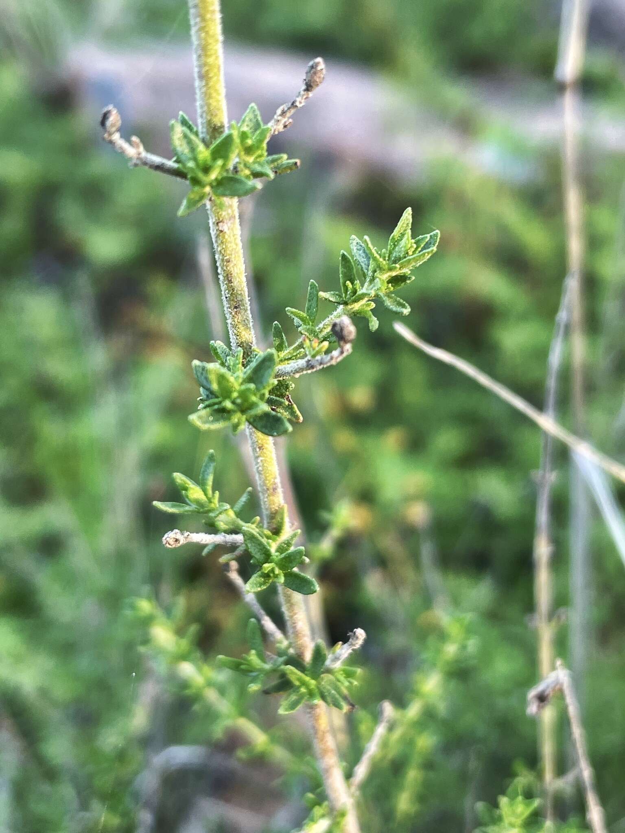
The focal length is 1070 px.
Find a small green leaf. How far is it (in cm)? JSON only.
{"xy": [401, 237], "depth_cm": 10.1}
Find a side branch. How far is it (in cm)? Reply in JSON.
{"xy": [372, 747], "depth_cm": 12.0}
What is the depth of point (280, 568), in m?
0.103
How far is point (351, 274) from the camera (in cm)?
10.4
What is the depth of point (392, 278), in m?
0.100
